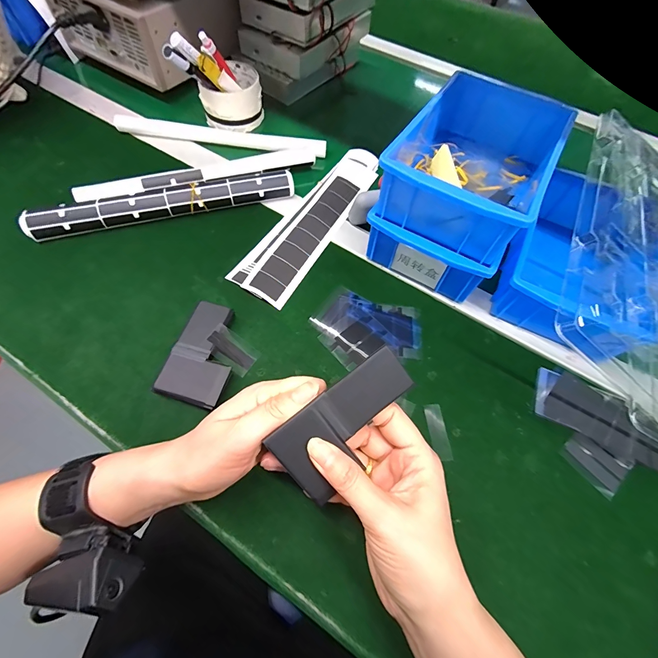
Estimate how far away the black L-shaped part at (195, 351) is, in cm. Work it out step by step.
Endpoints: (224, 306), (182, 400)
Real size ≈ 9.8 cm
Apparent size = √((224 − 182)² + (400 − 306)²) = 103 px
Focal length ≈ 340 px
Distance = focal length × real size / apparent size = 340 × 9.8 / 103 = 32.3 cm
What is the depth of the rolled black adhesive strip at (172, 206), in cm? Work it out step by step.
Endpoints: (20, 228), (294, 181)
Real size ≈ 32.9 cm
Apparent size = √((294 − 20)² + (228 − 181)²) = 278 px
Distance = focal length × real size / apparent size = 340 × 32.9 / 278 = 40.2 cm
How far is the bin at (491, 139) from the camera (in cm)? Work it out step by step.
Endpoints: (506, 86), (432, 242)
Real size ≈ 17.7 cm
Apparent size = √((506 − 432)² + (242 − 86)²) = 173 px
Distance = focal length × real size / apparent size = 340 × 17.7 / 173 = 34.8 cm
